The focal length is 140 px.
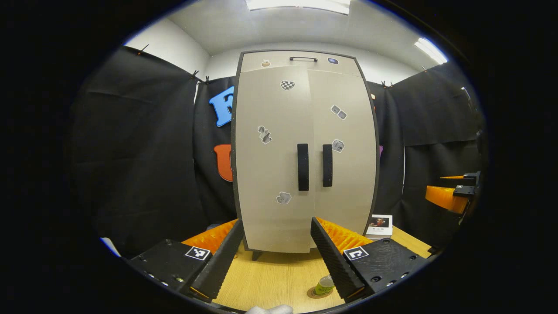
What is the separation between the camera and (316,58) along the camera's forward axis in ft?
1.324

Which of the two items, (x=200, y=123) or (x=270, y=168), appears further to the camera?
(x=200, y=123)

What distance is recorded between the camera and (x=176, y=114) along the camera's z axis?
0.714 meters

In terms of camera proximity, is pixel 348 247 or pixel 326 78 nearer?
pixel 348 247

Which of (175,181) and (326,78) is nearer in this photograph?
(326,78)

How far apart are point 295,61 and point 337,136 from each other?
36.7 centimetres

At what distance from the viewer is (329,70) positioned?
1.337 ft

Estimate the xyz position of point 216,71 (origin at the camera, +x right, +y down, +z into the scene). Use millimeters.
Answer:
(-780, -1255, 1303)

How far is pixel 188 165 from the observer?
84.7 cm

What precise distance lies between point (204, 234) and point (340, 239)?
0.403 ft

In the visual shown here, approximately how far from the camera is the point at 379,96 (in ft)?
2.832

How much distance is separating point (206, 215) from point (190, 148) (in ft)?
2.094

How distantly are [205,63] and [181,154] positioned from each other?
1.587 metres

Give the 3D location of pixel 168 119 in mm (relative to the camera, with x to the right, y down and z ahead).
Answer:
(-704, -288, 655)

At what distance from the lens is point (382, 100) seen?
86.1cm

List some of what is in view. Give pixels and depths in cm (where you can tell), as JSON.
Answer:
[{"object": "beige two-door cabinet", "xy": [305, 152]}, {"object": "small green bottle", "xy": [324, 285]}, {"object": "boxed card", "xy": [379, 226], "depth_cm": 53.4}]

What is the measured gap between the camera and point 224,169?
99.9cm

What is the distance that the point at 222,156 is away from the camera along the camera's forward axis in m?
0.991
